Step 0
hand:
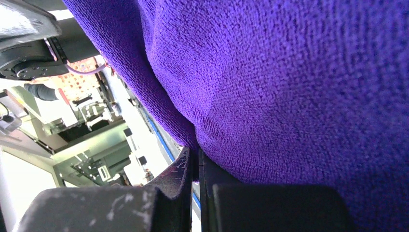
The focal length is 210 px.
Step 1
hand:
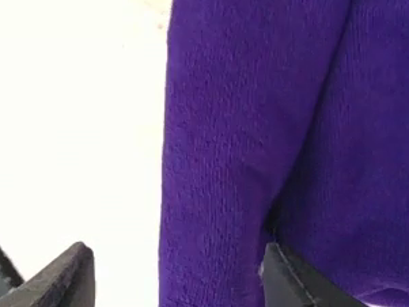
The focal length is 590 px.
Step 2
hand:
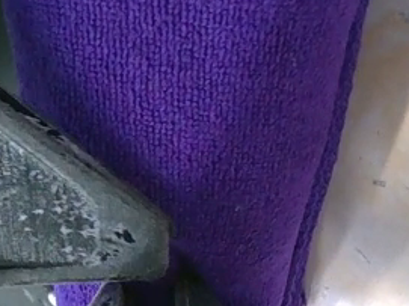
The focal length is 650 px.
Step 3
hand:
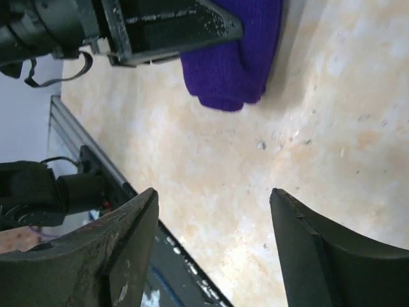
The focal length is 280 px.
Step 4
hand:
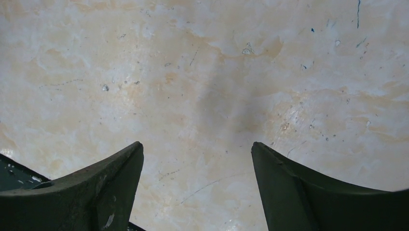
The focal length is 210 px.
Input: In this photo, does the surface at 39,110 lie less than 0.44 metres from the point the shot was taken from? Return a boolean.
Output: true
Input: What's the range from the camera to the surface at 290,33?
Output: approx. 0.201 metres
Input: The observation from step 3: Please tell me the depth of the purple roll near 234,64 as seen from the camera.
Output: approx. 0.194 metres
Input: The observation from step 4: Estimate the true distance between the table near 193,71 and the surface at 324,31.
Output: approx. 0.134 metres
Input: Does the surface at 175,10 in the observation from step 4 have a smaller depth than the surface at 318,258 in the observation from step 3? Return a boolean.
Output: false
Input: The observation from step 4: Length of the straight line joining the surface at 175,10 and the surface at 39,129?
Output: approx. 0.246 metres
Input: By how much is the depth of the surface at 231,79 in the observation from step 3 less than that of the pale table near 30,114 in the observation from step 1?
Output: 0.069 metres
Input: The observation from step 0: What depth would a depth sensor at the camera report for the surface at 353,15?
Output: approx. 0.044 metres
